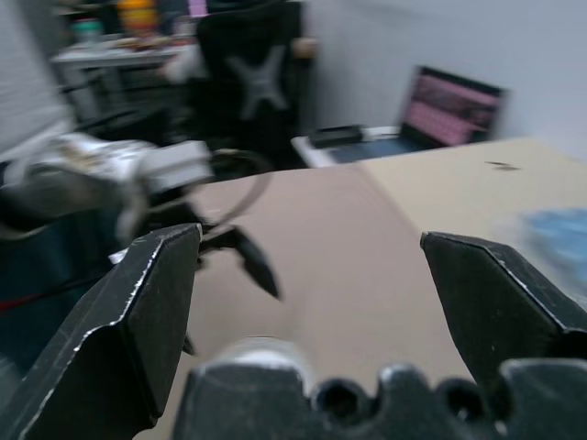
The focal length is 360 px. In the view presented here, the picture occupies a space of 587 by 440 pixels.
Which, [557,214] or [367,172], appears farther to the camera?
[367,172]

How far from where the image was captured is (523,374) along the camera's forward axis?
52mm

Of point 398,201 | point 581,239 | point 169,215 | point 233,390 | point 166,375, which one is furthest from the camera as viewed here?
point 398,201

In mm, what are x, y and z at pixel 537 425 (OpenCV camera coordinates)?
(31, 26, 44)

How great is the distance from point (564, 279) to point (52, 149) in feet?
1.798

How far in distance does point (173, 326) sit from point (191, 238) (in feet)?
0.078

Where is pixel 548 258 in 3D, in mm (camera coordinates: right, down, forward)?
(312, 48, 429)

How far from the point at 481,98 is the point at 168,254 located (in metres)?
0.952

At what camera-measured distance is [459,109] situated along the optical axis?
0.901m

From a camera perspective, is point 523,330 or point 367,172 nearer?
point 523,330

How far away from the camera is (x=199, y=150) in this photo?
0.936ft

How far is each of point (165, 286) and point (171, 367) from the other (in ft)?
0.057

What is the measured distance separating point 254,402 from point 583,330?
54 mm

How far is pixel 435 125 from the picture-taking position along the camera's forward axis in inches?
38.62

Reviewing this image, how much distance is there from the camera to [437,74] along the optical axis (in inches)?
37.49

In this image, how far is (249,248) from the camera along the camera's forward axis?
1.121ft

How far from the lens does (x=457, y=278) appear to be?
8.5cm

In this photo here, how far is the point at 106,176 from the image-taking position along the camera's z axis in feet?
0.965

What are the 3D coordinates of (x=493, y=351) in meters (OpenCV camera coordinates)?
(0.041, 0.027, 0.071)

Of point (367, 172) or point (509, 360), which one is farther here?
point (367, 172)

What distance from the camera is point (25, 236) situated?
36.4 centimetres

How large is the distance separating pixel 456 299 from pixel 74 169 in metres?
0.318

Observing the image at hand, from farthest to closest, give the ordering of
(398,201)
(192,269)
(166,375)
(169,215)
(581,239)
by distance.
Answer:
(398,201)
(581,239)
(169,215)
(192,269)
(166,375)
